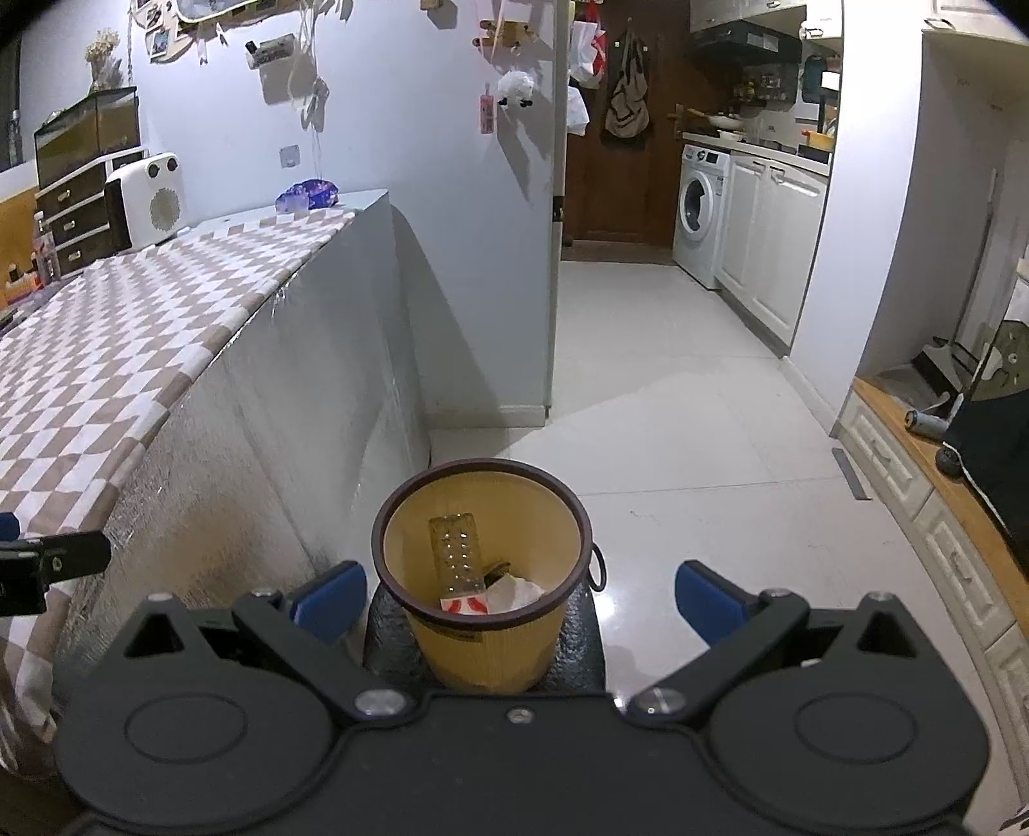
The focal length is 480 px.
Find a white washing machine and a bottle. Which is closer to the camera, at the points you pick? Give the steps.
White washing machine: at (705, 170), depth ≈ 228.3 cm
Bottle: at (455, 538), depth ≈ 60.7 cm
Compare the depths: 60.7 < 228.3
Answer: bottle
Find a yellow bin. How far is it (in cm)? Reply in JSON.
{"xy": [530, 523], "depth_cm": 64.3}
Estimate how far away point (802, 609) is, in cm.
7.8
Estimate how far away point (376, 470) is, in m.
0.851
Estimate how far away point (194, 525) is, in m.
0.312
